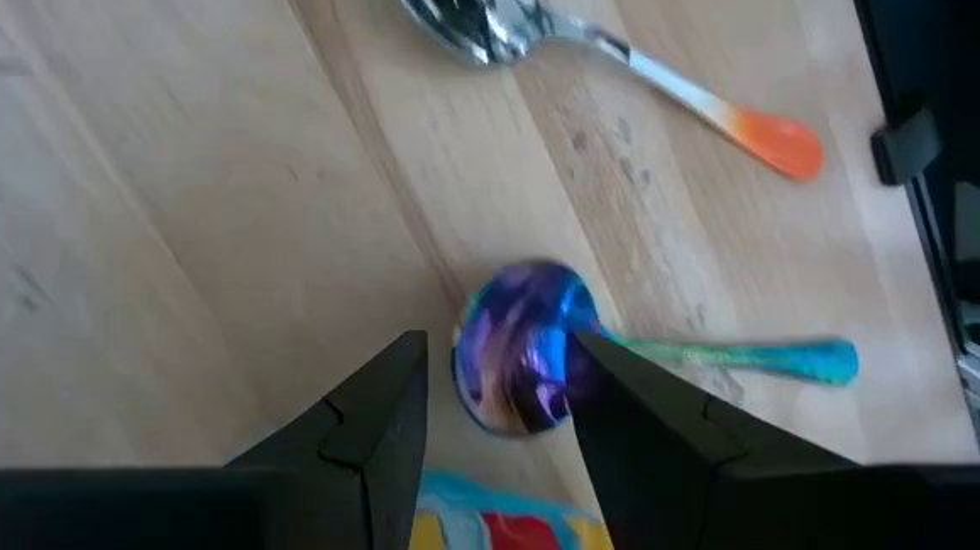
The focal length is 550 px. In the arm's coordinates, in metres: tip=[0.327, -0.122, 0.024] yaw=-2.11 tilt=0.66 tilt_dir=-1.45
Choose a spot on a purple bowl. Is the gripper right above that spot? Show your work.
Purple bowl: pixel (522, 344)
Spot straight below the gripper: (471, 342)
Gap right in the image ≈ 0.011 m
Gap up in the image ≈ -0.001 m
Image right, in the arm's axes = (cos(yaw), sin(yaw)) = (cos(-2.11), sin(-2.11)) = (-0.513, -0.858)
Image up, in the arm's axes = (-sin(yaw), cos(yaw)) = (0.858, -0.513)
Move = gap right × image right + gap up × image up = 0.011 × (-0.513, -0.858) + (-0.001) × (0.858, -0.513) = (-0.007, -0.009) m
New position = tip + move = (0.327, -0.122) + (-0.007, -0.009) = (0.320, -0.131) m
Distance to move = √((-0.007)² + (-0.009)²) = 0.011 m
Lined up (within 0.02 m)? 0.011 < 0.02, so yes
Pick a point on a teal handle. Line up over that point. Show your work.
Teal handle: pixel (743, 361)
Spot straight below the gripper: (471, 342)
Gap right in the image ≈ 0.136 m
Gap up in the image ≈ -0.019 m
Image right, in the arm's axes = (cos(yaw), sin(yaw)) = (cos(-2.11), sin(-2.11)) = (-0.513, -0.858)
Image up, in the arm's axes = (-sin(yaw), cos(yaw)) = (0.858, -0.513)
Move = gap right × image right + gap up × image up = 0.136 × (-0.513, -0.858) + (-0.019) × (0.858, -0.513) = (-0.086, -0.107) m
New position = tip + move = (0.327, -0.122) + (-0.086, -0.107) = (0.241, -0.229) m
Distance to move = √((-0.086)² + (-0.107)²) = 0.137 m
Lined up to begin with (within 0.02 m)? 0.137 ≥ 0.02, so no
